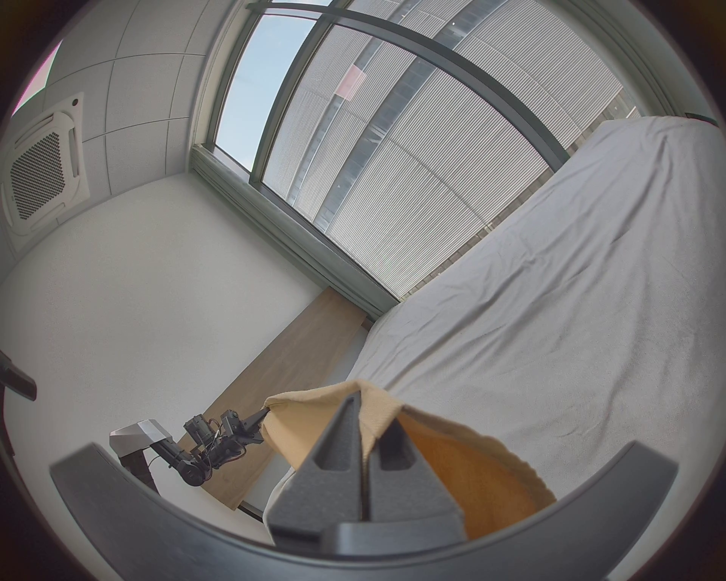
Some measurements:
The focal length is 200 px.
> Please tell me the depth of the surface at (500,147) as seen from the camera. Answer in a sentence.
From where the picture was taken, the surface at (500,147) is about 0.75 metres away.
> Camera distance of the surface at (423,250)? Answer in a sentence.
The distance between the lens and the surface at (423,250) is 1.24 metres.
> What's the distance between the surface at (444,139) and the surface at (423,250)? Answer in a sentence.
The vector from the surface at (444,139) to the surface at (423,250) has a length of 0.69 metres.
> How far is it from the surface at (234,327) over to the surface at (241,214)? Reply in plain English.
Straight-line distance, the surface at (234,327) to the surface at (241,214): 1.07 metres.
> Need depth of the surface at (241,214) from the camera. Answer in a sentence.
The distance between the lens and the surface at (241,214) is 1.53 metres.
